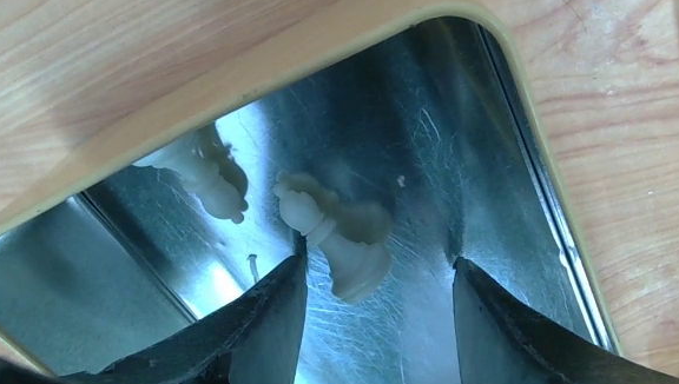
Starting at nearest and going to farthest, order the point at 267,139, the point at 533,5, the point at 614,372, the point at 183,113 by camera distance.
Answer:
the point at 614,372
the point at 183,113
the point at 533,5
the point at 267,139

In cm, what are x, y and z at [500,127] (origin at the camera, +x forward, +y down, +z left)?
(13.0, -1.7, -4.2)

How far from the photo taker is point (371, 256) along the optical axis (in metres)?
0.149

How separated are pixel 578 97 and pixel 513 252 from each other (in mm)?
50

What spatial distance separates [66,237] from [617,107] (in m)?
0.147

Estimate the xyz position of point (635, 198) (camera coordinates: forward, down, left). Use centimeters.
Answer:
(14.0, 0.2, -8.6)

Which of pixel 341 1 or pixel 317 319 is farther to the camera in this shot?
pixel 317 319

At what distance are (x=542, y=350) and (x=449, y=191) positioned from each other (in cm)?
6.7

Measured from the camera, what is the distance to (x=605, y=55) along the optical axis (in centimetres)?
12.2

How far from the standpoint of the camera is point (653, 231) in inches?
5.72

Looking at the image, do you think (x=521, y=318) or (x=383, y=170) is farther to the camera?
(x=383, y=170)

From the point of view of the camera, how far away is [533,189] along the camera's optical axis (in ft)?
0.456

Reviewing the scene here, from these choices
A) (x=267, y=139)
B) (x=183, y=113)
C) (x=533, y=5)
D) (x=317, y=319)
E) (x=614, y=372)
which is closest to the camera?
(x=614, y=372)

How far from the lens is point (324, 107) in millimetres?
132

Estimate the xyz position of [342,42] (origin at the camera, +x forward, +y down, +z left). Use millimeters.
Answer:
(76, -22, -1)

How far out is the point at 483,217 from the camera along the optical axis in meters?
0.145

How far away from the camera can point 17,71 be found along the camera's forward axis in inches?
5.30

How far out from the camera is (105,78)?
0.134 meters

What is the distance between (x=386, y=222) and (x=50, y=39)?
9.7cm

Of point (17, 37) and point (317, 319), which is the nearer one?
point (17, 37)

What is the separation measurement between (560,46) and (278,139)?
0.246 ft

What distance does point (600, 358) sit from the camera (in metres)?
0.076
